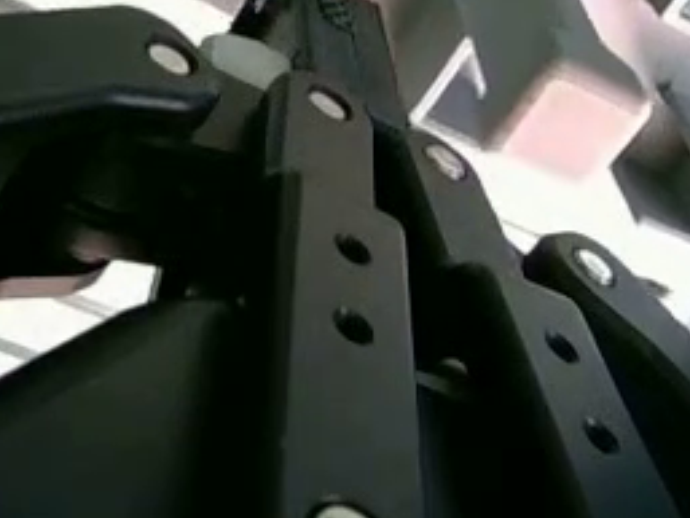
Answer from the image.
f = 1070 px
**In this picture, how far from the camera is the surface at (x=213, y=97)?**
approx. 4.7 in

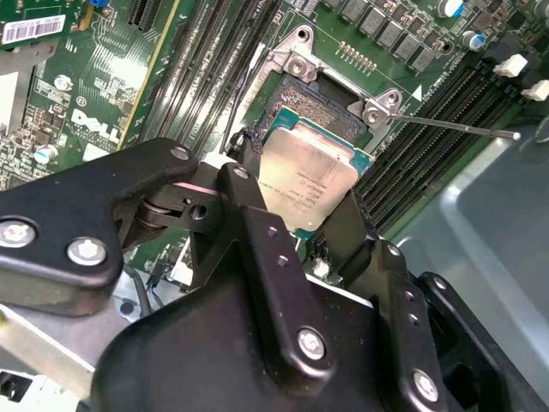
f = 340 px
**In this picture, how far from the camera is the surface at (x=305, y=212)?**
approx. 6.3 in

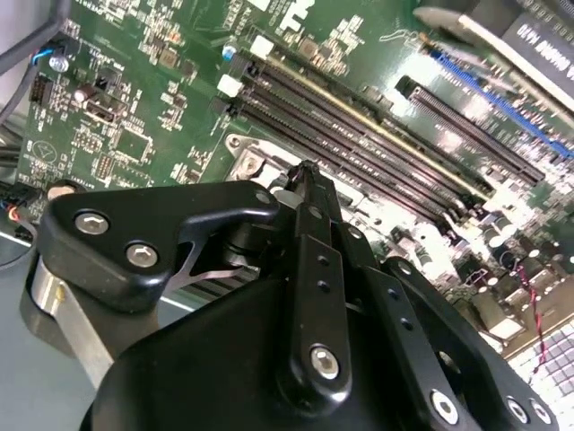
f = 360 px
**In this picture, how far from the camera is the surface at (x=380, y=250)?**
approx. 8.8 in

